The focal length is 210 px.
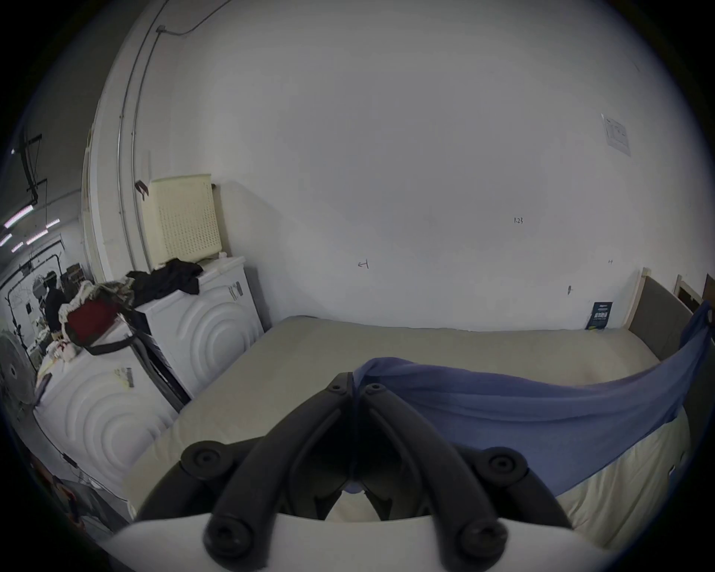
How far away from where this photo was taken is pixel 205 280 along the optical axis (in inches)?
28.85

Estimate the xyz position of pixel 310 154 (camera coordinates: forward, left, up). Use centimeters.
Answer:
(76.5, 20.1, 56.1)

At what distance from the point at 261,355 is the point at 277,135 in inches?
38.09

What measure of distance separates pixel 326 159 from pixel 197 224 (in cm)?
71.3

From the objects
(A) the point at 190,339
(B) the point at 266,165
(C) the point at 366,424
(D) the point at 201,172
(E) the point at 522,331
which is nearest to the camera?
(C) the point at 366,424

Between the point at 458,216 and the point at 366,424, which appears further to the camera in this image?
the point at 458,216

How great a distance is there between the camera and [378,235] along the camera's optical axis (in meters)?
0.830

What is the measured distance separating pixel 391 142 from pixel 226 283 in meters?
0.912

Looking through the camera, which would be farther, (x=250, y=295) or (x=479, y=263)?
(x=250, y=295)

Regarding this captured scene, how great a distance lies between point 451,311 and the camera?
86.0 centimetres

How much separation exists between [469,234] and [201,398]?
114.7 cm

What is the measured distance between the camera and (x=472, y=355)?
66.1cm

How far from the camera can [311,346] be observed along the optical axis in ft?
2.633

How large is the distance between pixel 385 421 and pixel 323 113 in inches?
38.99

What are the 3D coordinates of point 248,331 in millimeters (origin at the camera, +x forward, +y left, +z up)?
(982, 565, -229)

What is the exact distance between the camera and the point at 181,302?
0.616m

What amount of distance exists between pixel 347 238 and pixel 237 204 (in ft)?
2.183

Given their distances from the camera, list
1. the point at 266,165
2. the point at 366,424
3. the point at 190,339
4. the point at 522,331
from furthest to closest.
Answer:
the point at 266,165 → the point at 522,331 → the point at 190,339 → the point at 366,424

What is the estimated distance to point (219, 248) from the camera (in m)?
0.987

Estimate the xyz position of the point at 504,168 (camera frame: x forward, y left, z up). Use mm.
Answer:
(573, -537, 434)

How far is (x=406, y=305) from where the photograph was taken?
0.914 meters

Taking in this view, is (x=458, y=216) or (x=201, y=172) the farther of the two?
(x=201, y=172)

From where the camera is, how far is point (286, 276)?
3.460 feet
